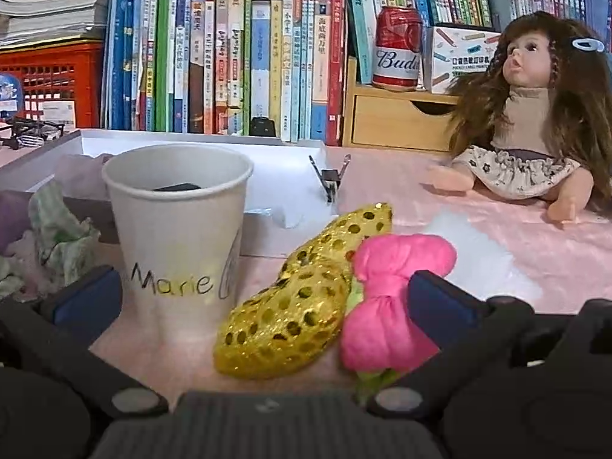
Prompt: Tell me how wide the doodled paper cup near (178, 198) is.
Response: It measures about 6.0cm.

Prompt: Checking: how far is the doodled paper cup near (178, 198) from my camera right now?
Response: 18.8cm, roughly.

